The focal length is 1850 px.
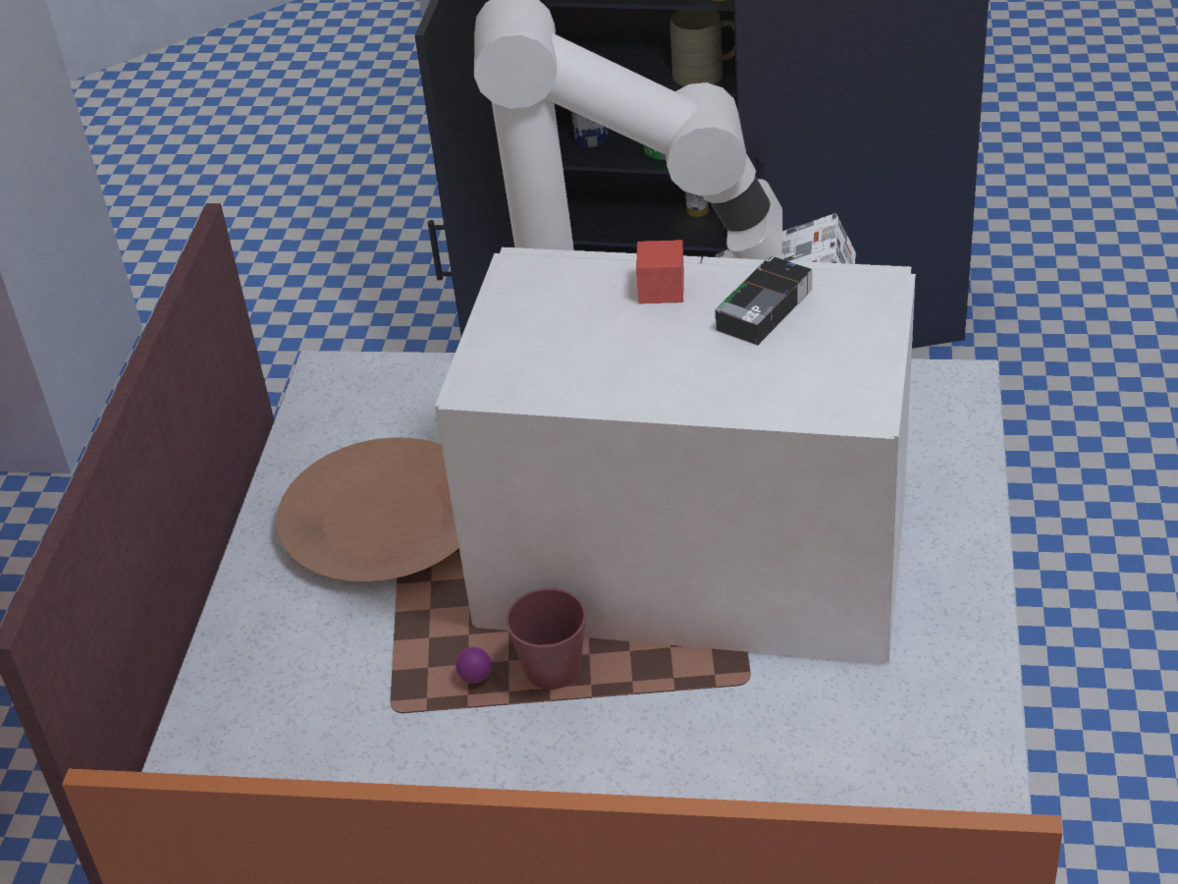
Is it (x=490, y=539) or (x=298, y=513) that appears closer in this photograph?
(x=490, y=539)

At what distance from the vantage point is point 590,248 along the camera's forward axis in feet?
12.048

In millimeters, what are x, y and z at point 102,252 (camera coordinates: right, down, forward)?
(-903, -351, 3437)

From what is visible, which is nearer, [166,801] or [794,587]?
[166,801]

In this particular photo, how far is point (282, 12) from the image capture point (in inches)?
181.16

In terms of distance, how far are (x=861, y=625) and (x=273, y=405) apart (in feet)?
5.590

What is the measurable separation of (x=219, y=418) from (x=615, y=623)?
2.171ft

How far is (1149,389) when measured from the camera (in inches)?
128.65

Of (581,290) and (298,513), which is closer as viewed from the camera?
(581,290)

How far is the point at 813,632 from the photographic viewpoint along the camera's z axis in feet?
6.596

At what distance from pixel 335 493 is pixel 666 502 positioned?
54.2 centimetres

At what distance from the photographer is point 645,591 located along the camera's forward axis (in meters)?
2.019

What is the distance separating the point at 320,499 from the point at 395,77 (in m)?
2.230

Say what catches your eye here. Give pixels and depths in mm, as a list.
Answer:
- cube [660, 272]: 1978 mm
- cup [546, 628]: 2059 mm

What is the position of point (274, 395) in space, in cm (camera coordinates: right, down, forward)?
(-58.6, -8.7, 344.8)

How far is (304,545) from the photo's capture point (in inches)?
87.26

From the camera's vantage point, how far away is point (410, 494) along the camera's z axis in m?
2.286

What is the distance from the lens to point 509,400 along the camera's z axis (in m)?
1.900
